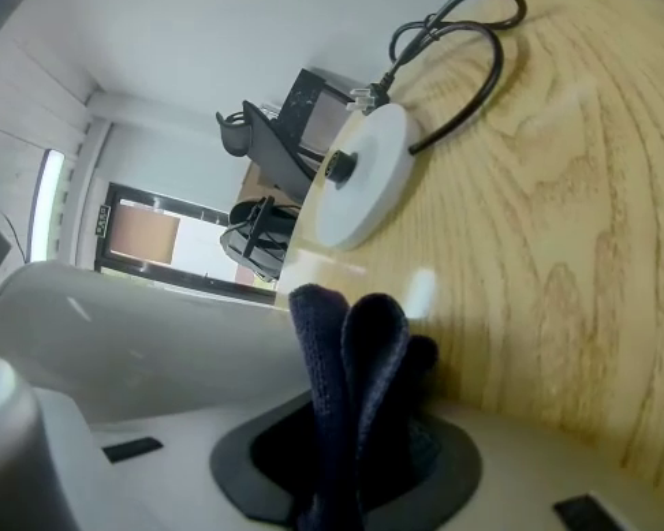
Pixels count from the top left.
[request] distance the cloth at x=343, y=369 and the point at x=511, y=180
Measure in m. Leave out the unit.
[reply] 0.107
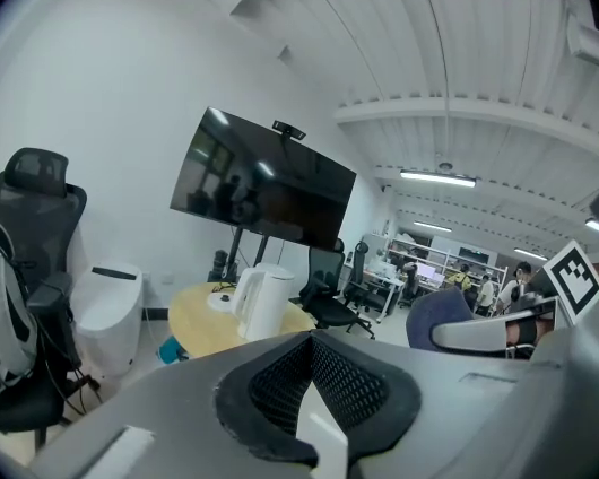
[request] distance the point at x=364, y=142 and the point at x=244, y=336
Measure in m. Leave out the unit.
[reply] 3.095
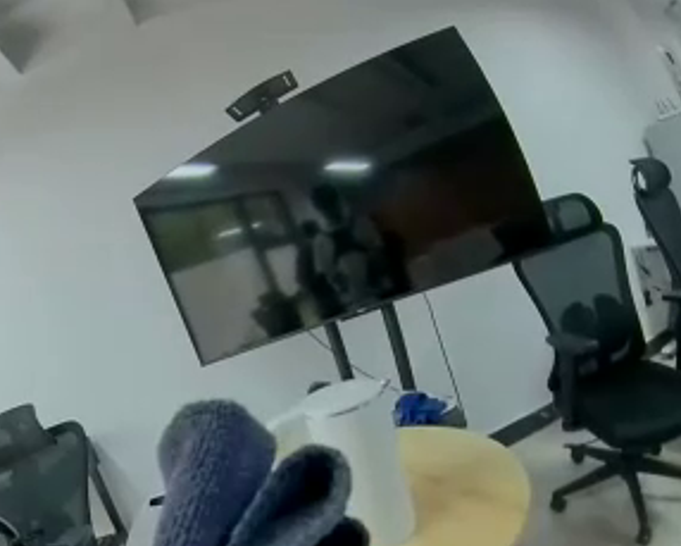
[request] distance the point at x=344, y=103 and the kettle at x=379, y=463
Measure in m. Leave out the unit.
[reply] 1.011
